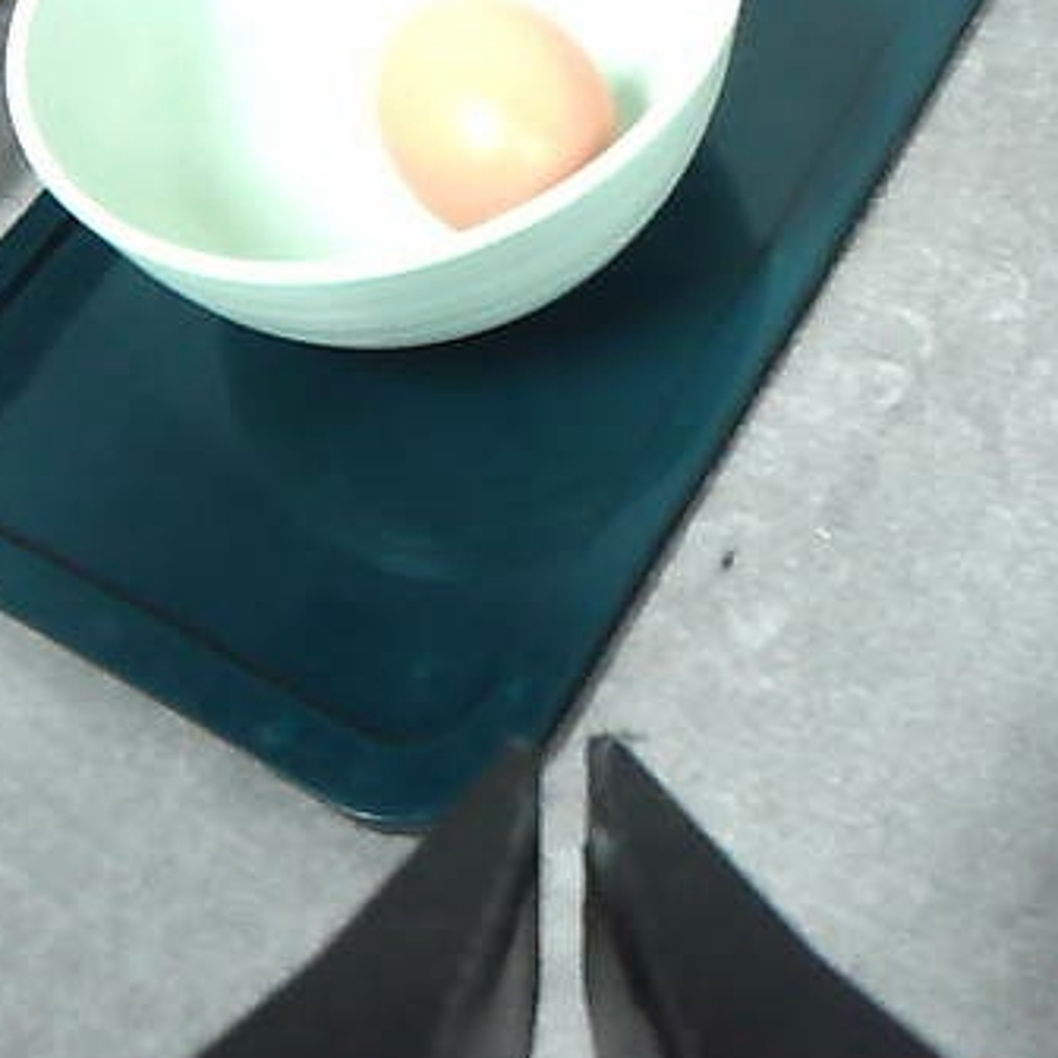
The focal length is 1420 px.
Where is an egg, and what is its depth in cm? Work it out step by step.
Position in the image: (492, 102)
Edges: (392, 160), (575, 38)
Size in pixels = √((575 − 392)² + (160 − 38)²) = 220 px
Real size ≈ 4.2 cm
Depth = focal length × real size ÷ size in pixels = 1420 × 4.2 ÷ 220 = 27.1 cm
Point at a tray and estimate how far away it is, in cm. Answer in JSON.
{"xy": [366, 562], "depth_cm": 26.2}
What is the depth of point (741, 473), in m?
0.262
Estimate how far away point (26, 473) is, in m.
0.284
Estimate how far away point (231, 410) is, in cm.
28.4
